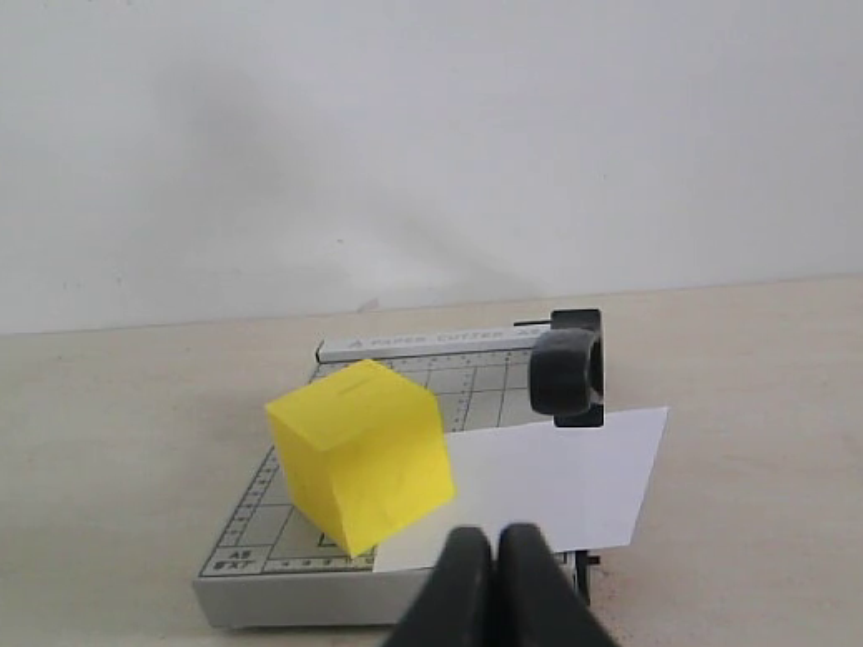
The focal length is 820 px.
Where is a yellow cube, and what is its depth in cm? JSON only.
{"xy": [358, 433], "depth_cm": 36.2}
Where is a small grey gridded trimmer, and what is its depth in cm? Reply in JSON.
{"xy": [273, 572], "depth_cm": 38.2}
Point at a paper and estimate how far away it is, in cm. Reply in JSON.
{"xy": [576, 483], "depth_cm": 40.8}
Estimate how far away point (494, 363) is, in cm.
52.8
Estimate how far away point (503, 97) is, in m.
0.616
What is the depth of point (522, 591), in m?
0.095
